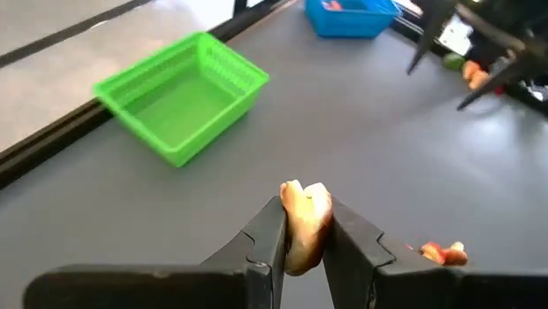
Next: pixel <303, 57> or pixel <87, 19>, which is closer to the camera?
pixel <303, 57>
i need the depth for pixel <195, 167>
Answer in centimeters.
approximately 32.0 cm
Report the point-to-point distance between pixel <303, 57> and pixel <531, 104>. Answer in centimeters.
approximately 43.1 cm
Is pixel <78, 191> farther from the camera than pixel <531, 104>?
no
